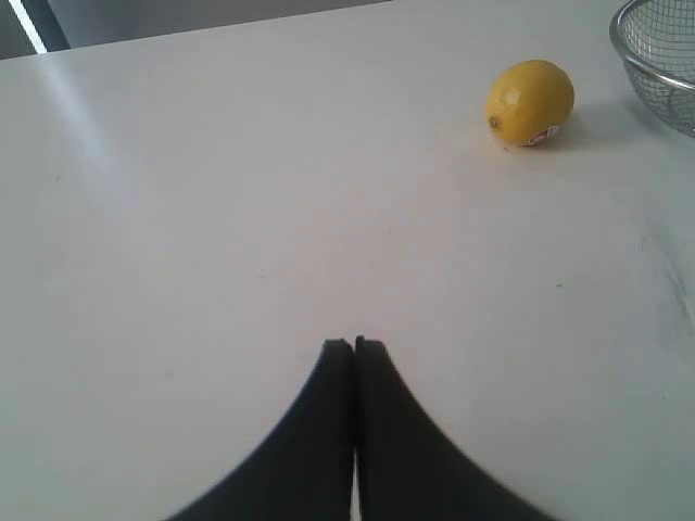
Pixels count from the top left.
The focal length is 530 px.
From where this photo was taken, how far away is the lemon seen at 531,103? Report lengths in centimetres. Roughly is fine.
36 cm
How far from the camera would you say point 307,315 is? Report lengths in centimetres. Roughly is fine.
30 cm
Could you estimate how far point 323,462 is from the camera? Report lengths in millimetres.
71 mm
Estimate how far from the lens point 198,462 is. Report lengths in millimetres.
239 mm
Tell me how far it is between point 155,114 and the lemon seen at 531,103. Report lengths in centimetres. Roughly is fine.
34 cm
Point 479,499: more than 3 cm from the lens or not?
yes
